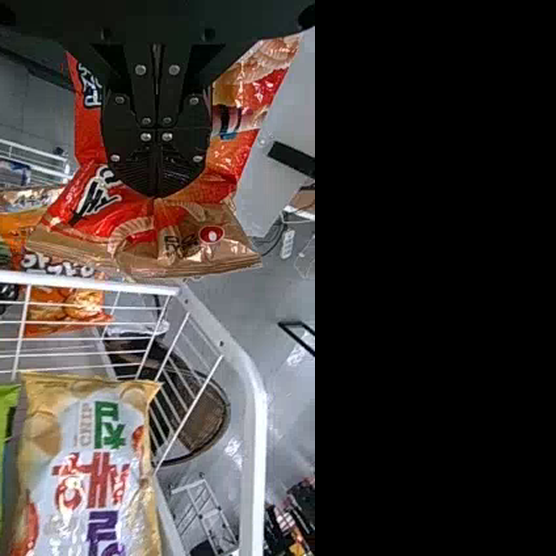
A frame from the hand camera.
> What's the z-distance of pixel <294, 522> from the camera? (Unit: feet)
12.4
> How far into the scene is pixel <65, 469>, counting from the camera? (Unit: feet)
0.9
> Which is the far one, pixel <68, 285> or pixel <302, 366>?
pixel <302, 366>
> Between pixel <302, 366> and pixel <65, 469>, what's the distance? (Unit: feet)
9.8
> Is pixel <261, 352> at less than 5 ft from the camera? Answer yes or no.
No.
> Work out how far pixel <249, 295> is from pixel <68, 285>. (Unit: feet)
5.8
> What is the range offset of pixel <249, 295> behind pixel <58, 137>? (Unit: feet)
3.0
